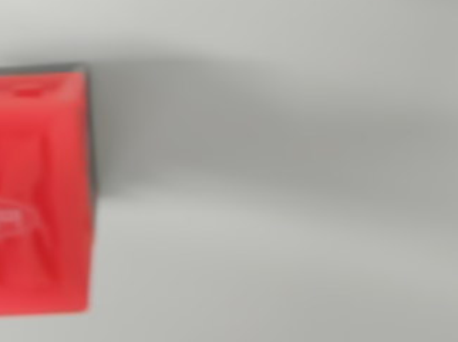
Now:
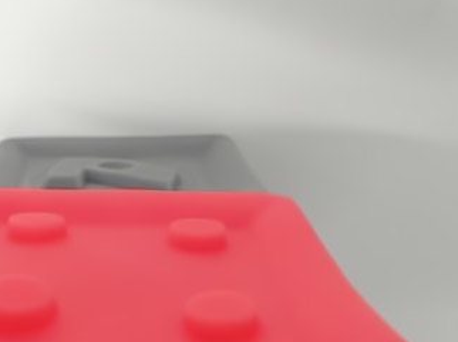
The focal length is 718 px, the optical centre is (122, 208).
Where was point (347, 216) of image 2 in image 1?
[168, 111]
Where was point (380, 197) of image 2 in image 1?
[188, 98]
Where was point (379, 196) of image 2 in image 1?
[187, 97]
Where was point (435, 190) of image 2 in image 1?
[222, 91]
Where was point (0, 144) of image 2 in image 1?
out of view
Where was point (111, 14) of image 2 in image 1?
out of view
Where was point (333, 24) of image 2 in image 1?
out of view
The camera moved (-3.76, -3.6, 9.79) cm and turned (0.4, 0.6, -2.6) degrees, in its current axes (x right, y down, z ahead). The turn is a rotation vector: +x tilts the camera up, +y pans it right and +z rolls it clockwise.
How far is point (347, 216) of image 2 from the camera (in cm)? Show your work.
Match in image 1: (168, 111)
Lens distortion: small
Without the rotation = (168, 111) rotated by (-0.4, -0.6, 2.6) degrees = (165, 118)
Disparity in x = 165 - 347 = -182 px
Pixels from centre = 165 - 122 = 43 px
Depth = (focal length * move right - pixels from centre * move ahead) / disparity = (718 * (-3.76) - 43 * 9.79) / (-182) = (-2699.68 - 420.97) / (-182) = -3120.65 / (-182) = 17.1 cm
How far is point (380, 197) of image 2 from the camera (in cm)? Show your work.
Match in image 1: (188, 98)
Lens distortion: small
Without the rotation = (188, 98) rotated by (-0.4, -0.6, 2.6) degrees = (185, 106)
Disparity in x = 185 - 380 = -195 px
Pixels from centre = 185 - 122 = 63 px
Depth = (focal length * move right - pixels from centre * move ahead) / disparity = (718 * (-3.76) - 63 * 9.79) / (-195) = (-2699.68 - 616.77) / (-195) = -3316.45 / (-195) = 17.0 cm
